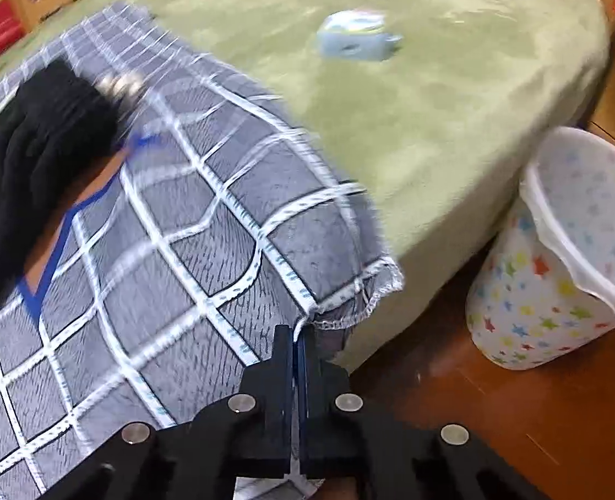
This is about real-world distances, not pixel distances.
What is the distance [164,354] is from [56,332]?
66 millimetres

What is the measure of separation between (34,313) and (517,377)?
1.869ft

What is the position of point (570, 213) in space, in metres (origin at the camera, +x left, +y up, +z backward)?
(-0.320, 0.044, -0.321)

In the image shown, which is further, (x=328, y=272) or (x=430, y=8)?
(x=430, y=8)

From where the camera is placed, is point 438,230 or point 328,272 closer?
point 328,272

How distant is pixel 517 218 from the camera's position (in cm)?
29.3

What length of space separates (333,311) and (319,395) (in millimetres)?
36

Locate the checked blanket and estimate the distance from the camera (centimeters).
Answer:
(177,271), 14.1 centimeters

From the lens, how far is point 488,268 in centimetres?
38.9

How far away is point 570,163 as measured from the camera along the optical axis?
304 mm

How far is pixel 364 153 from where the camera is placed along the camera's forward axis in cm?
17.8

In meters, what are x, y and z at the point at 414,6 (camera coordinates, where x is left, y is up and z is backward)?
(-0.124, 0.275, -0.298)

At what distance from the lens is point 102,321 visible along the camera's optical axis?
13.1 cm

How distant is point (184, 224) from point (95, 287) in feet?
0.180

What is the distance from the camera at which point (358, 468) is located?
66 mm

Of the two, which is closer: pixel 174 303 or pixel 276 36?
pixel 174 303

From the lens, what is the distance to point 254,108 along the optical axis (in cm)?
17.6

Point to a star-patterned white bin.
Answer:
[586, 260]

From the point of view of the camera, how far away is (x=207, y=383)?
120mm
